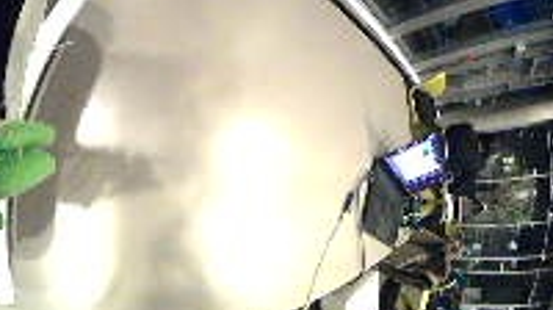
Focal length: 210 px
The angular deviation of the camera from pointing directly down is 40°.
